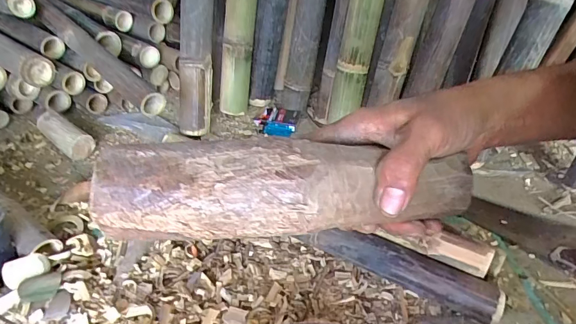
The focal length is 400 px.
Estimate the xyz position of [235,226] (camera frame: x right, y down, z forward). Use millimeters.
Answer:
(-33, 41, 251)

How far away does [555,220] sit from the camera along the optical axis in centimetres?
73.8

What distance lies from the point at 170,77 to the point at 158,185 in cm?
87.5

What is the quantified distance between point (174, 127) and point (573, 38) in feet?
2.977

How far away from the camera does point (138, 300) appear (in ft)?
1.944

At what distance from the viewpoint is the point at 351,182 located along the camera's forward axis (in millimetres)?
259

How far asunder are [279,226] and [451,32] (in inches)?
25.39

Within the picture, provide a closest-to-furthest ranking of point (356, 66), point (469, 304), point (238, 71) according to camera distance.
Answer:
point (469, 304), point (356, 66), point (238, 71)

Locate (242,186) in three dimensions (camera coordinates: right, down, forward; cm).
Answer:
(-2.8, 1.5, 24.5)

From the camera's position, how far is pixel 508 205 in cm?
77.2

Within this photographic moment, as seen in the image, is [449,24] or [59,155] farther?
[59,155]

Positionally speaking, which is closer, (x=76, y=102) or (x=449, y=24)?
(x=449, y=24)

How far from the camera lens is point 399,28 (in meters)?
0.758

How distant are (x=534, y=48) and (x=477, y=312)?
471mm

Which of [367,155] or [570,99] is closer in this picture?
[367,155]

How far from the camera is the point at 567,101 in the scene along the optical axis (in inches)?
12.32

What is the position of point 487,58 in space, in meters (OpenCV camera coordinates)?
(0.500, -0.259, 0.993)

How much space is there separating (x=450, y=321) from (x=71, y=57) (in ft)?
2.984

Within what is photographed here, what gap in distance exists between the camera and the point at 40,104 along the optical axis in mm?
958

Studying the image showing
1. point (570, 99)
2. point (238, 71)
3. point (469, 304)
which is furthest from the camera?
point (238, 71)

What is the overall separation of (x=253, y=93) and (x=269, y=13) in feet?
0.635

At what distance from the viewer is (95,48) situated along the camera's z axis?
810 mm

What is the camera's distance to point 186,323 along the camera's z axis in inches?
22.21
